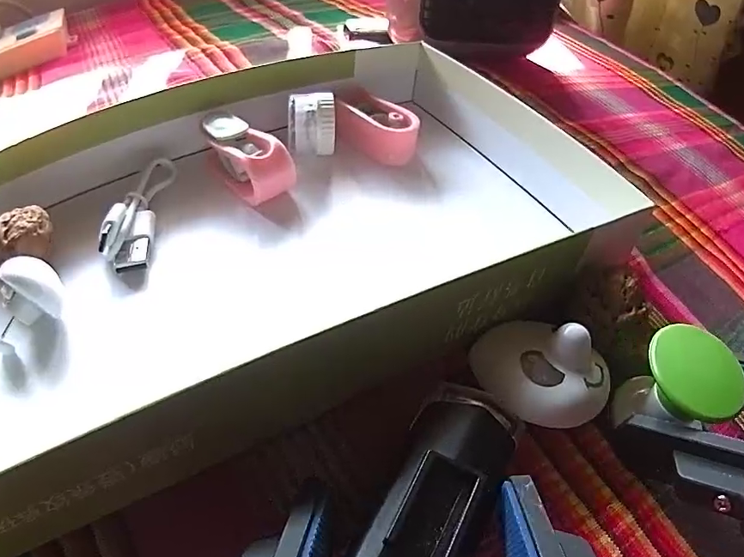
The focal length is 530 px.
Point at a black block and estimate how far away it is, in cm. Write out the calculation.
Position in the image: (422, 529)
Opposite edges: (384, 501), (473, 544)
Span in the image = sqrt((473 - 384)**2 + (544 - 501)**2) = 99 px
Actual span ~ 2.1 cm
Distance = focal length * actual span / span in the image = 530 * 2.1 / 99 = 11.2 cm
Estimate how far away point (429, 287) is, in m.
0.12
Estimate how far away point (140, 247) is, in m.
0.16
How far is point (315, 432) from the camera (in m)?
0.14
